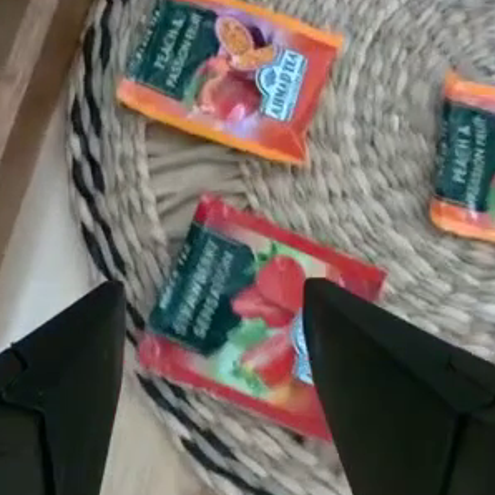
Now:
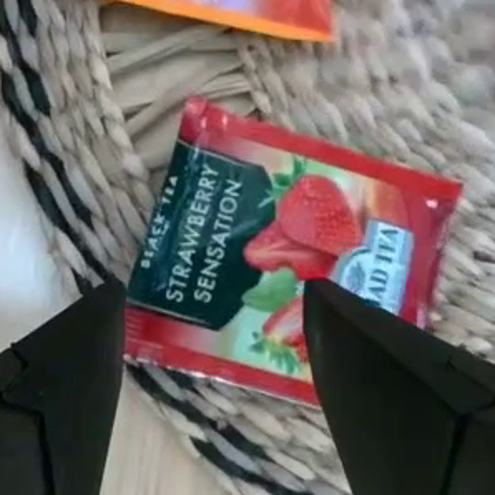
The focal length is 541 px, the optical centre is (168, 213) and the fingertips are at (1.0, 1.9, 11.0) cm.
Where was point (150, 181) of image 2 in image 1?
[169, 248]
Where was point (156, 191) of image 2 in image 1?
[173, 255]
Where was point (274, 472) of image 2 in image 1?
[238, 469]
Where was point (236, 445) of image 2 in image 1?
[213, 446]
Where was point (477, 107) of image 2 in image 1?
[401, 220]
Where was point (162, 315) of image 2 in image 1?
[171, 343]
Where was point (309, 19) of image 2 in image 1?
[289, 148]
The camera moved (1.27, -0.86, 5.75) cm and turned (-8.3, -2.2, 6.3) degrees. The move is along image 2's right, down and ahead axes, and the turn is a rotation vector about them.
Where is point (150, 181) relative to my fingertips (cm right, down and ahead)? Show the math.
Same point in image 1: (169, 248)
Lens distortion: small
Without the rotation = (169, 248) rotated by (8.3, 2.2, -6.3) degrees = (189, 168)
Disparity in x = 189 − 150 = 39 px
Pixels from centre = 189 − 168 = 21 px
Depth = (focal length × move right − pixels from centre × move ahead) ÷ disparity = (541 × 1.27 − 21 × 5.75) ÷ 39 = (687.07 − 120.75) ÷ 39 = 566.32 ÷ 39 = 14.5 cm
Right of the camera = (x − centre x) × depth ÷ focal length = (150 − 168) × 14.5 ÷ 541 = -0.5 cm
Down from the camera = (y − centre y) × depth ÷ focal length = (181 − 213) × 14.5 ÷ 541 = -0.9 cm
Offset = (right, down, depth) − fingertips = (-0.5, -0.9, 14.5) − (1.0, 1.9, 11.0) = (-1.5, -2.8, 3.5) cm
Is that point where the fingertips would close? no
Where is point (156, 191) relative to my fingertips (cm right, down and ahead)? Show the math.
Same point in image 1: (173, 255)
Lens distortion: small
Without the rotation = (173, 255) rotated by (8.3, 2.2, -6.3) degrees = (194, 175)
Disparity in x = 194 − 156 = 38 px
Pixels from centre = 194 − 168 = 26 px
Depth = (focal length × move right − pixels from centre × move ahead) ÷ disparity = (541 × 1.27 − 26 × 5.75) ÷ 38 = (687.07 − 149.5) ÷ 38 = 537.57 ÷ 38 = 14.1 cm
Right of the camera = (x − centre x) × depth ÷ focal length = (156 − 168) × 14.1 ÷ 541 = -0.3 cm
Down from the camera = (y − centre y) × depth ÷ focal length = (191 − 213) × 14.1 ÷ 541 = -0.6 cm
Offset = (right, down, depth) − fingertips = (-0.3, -0.6, 14.1) − (1.0, 1.9, 11.0) = (-1.3, -2.5, 3.1) cm
Is that point where the fingertips would close? no
